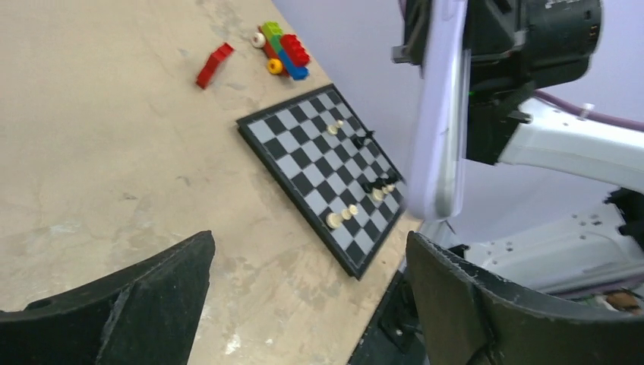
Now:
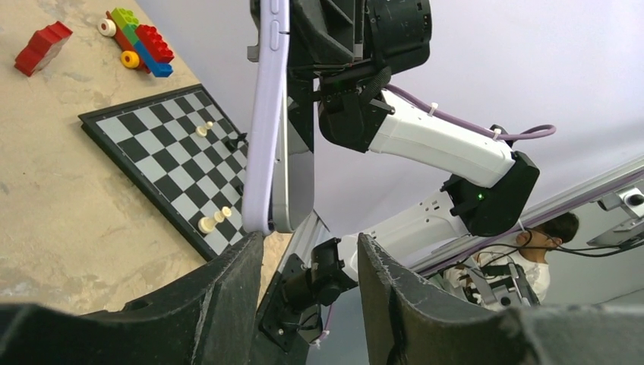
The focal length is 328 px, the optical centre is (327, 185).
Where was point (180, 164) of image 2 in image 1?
[313, 162]
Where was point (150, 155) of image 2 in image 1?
[288, 153]
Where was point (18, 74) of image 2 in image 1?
[197, 89]
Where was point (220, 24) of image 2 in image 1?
[352, 24]
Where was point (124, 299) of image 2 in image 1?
[264, 282]
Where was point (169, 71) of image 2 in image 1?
[306, 74]
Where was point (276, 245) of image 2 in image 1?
[397, 243]
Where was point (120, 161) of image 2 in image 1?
[265, 159]
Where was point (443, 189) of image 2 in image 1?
[608, 201]
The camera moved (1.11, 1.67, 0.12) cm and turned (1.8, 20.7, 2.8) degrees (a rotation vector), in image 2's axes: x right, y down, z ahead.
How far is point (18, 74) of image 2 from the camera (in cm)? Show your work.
In image 1: (197, 89)
Lens distortion: small
Corrected for the turn = (197, 89) rotated by (-1.8, -20.7, -2.8) degrees = (25, 88)
Disparity in y = 88 - 74 = 14 px
Pixels from centre = 88 - 185 = -97 px
Depth = (focal length × move down - pixels from centre × move ahead) / disparity = (328 × 1.67 - (-97) × 0.12) / 14 = (547.76 - (-11.64)) / 14 = 559.4 / 14 = 40.0 cm
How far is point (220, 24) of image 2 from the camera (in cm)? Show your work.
In image 1: (352, 24)
Lens distortion: small
Corrected for the turn = (352, 24) rotated by (-1.8, -20.7, -2.8) degrees = (223, 32)
Disparity in y = 32 - 24 = 8 px, too small to triangulate
Depth by eye ≈ 70.3 cm
